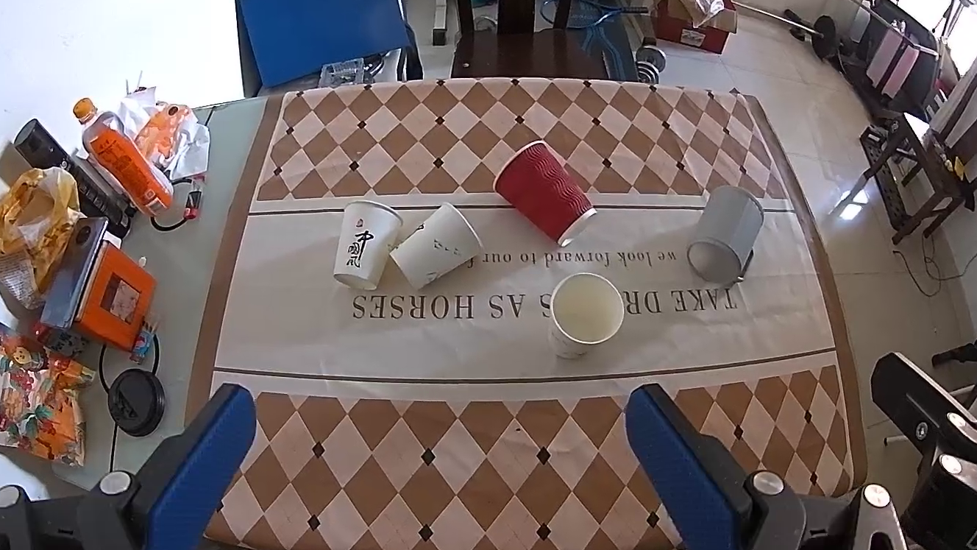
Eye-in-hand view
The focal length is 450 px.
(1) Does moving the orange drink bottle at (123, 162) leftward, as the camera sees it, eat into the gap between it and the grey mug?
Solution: no
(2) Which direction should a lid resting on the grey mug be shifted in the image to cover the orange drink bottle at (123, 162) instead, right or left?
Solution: left
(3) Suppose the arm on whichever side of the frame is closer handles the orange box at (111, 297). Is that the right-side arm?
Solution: no
